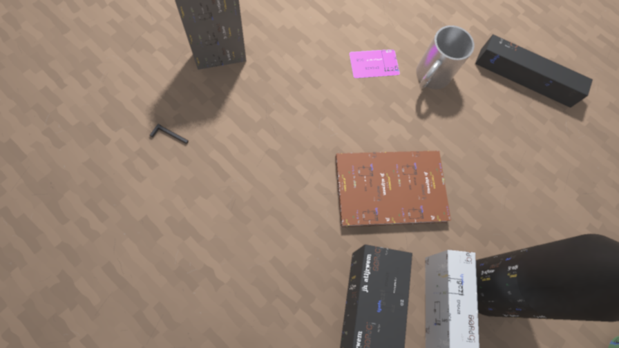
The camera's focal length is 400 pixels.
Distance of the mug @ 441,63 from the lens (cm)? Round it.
67 cm
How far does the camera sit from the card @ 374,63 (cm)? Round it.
74 cm
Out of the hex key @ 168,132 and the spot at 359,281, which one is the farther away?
the hex key @ 168,132
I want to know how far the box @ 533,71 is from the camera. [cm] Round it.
71 cm
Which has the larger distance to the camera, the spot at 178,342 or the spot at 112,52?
the spot at 112,52
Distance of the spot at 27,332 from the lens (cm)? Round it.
56 cm
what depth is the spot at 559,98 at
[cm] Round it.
74 cm
